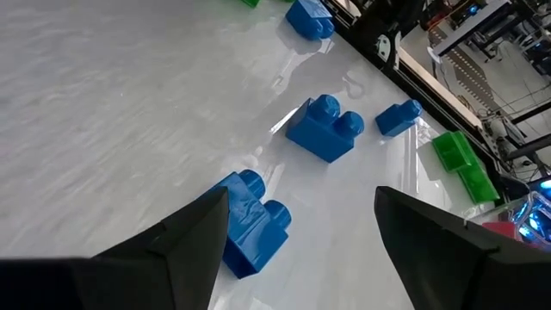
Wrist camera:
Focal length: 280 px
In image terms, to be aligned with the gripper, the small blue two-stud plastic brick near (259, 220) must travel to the right.
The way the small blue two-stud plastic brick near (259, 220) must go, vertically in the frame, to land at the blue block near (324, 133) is up.
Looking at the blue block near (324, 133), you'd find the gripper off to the left in this shot.
